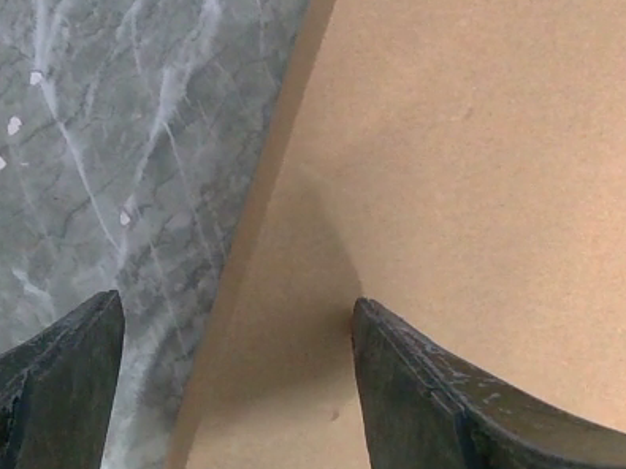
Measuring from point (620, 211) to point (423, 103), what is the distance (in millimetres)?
65

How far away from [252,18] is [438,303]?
0.090 meters

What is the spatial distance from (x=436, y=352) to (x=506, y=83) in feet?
0.264

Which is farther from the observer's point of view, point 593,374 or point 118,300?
point 593,374

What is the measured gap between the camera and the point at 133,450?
0.576 feet

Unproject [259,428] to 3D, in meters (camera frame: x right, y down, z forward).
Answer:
(-0.013, 0.048, 0.152)

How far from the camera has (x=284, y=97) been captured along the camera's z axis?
159 mm

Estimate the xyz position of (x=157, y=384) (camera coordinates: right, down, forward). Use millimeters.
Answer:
(-45, 43, 175)

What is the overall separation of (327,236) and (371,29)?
4.9cm

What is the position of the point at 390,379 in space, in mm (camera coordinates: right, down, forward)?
(13, 25, 110)

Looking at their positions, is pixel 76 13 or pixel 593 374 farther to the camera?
pixel 593 374

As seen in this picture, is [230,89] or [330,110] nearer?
[330,110]

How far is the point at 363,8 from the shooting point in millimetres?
144

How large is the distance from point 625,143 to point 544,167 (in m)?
0.024

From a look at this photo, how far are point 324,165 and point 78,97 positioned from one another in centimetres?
6.7

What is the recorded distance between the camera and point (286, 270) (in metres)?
0.148

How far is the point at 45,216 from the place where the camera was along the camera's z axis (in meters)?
0.157

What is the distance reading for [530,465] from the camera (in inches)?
2.34

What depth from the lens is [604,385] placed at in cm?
18.2

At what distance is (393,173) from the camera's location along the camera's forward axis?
0.499ft

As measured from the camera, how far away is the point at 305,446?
157mm
